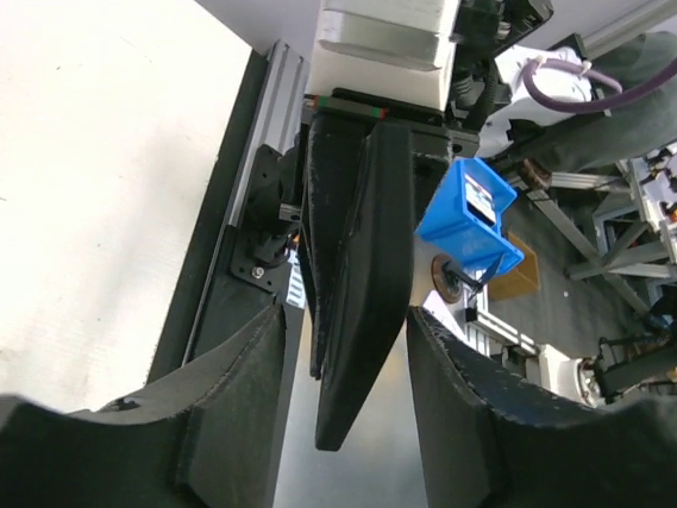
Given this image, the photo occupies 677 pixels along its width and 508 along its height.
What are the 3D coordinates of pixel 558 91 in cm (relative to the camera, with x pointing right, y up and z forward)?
(19.8, 14.6, 41.4)

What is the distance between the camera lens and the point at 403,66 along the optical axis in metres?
0.153

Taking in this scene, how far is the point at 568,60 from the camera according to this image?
1.500 ft

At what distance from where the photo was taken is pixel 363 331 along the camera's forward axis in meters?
0.131

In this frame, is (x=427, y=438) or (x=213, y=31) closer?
(x=427, y=438)

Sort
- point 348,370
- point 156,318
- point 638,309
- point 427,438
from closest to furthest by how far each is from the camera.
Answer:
point 427,438, point 348,370, point 156,318, point 638,309

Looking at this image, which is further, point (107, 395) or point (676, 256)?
point (676, 256)

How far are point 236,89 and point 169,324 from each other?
0.334 meters

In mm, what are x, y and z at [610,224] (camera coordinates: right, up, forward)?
(2226, 243, 3736)

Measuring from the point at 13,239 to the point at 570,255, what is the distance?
4.193 metres

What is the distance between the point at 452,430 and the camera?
76mm

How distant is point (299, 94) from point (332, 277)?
57.0 centimetres

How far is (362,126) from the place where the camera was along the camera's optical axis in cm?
19.3

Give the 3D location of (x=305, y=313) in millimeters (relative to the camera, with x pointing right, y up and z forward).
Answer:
(-42, -76, 598)

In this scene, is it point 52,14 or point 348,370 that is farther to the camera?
point 52,14

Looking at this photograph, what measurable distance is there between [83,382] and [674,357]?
114.7 centimetres

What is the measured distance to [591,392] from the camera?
3.078 feet

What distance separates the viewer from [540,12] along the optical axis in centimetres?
22.5

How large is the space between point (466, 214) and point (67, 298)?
1.895 ft

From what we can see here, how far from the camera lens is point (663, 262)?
3.520 m

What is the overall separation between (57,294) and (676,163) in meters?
3.289

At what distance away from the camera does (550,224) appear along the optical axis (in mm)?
3776

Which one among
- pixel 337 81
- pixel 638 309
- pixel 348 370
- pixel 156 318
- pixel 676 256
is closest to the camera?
pixel 348 370
